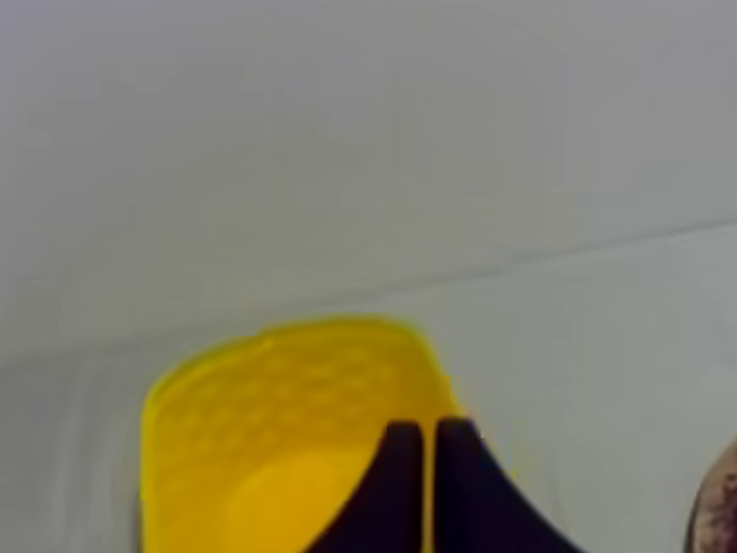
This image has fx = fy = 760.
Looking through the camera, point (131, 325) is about 71cm away.
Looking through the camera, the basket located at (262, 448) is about 54cm away.
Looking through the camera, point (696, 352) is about 61cm away.
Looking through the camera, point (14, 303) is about 68cm away.
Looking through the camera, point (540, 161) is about 69cm away.
